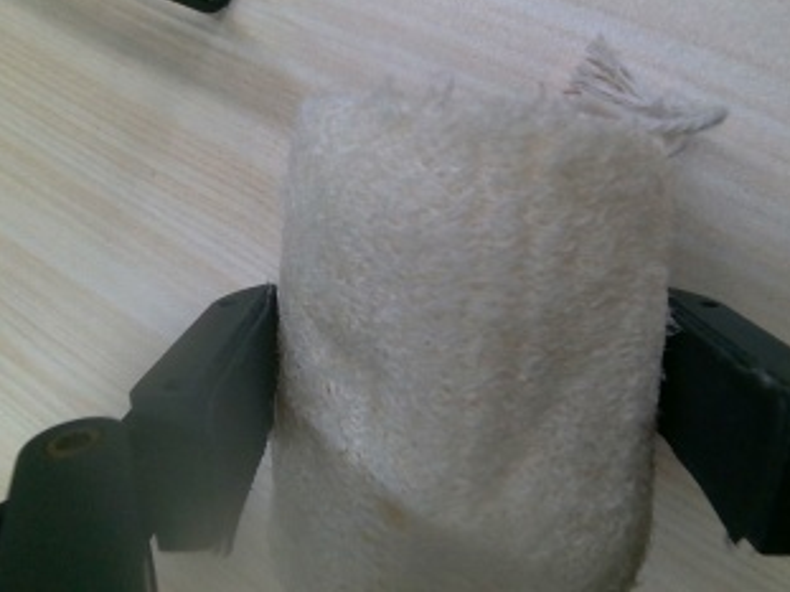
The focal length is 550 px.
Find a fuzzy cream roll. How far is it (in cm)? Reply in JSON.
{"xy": [476, 207], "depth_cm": 6.7}
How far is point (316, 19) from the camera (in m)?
0.127
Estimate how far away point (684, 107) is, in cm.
10.9
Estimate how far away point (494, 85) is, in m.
0.118
